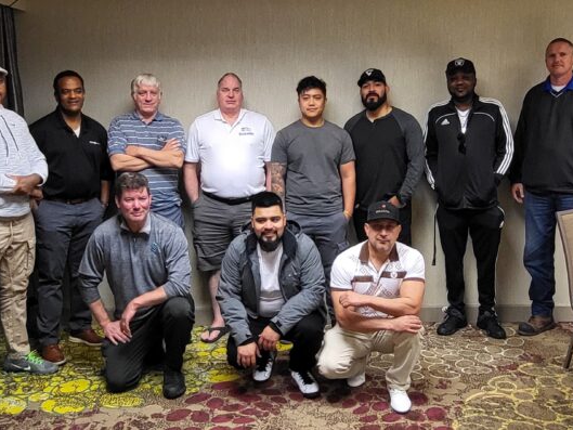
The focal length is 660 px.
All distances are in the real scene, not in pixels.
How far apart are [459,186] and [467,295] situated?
869 millimetres

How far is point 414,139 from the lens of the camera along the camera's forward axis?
3.99 m

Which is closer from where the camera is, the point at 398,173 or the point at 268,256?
the point at 268,256

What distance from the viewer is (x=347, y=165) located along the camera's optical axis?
399cm

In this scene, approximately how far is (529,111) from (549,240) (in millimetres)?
796

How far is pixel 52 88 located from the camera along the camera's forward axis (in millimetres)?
4275

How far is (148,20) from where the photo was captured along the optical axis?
4245mm

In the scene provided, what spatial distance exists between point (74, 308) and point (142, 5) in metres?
1.95

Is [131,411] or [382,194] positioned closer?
[131,411]

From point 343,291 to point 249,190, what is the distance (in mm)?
1108

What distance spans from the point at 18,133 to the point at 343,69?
2.04m

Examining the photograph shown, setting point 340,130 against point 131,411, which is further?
point 340,130

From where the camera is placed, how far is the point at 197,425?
297 centimetres

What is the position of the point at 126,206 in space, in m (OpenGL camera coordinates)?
(-0.78, 0.04, -3.20)

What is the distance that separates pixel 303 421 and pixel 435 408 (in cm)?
63

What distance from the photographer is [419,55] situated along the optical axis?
4.27 meters

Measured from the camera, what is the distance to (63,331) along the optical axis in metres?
4.16

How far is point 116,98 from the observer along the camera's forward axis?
4287mm

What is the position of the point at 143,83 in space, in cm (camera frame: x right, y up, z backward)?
(-85, 78, -391)

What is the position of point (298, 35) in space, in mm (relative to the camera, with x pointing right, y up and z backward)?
(76, 1157, -4272)

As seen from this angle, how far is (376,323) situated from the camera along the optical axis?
120 inches
